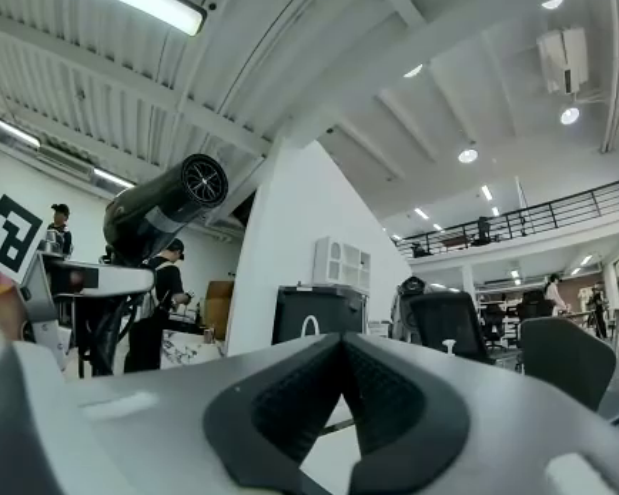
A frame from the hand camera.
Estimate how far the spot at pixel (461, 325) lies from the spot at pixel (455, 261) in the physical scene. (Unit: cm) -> It comes to 553.6 cm.
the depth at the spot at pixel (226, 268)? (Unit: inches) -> 170.4 in.
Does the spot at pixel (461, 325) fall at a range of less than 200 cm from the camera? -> Yes.
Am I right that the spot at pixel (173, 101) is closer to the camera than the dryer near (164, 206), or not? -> No.
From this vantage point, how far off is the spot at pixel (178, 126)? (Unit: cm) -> It's roughly 215.3 cm from the lens.
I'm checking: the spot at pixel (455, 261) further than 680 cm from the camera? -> No.
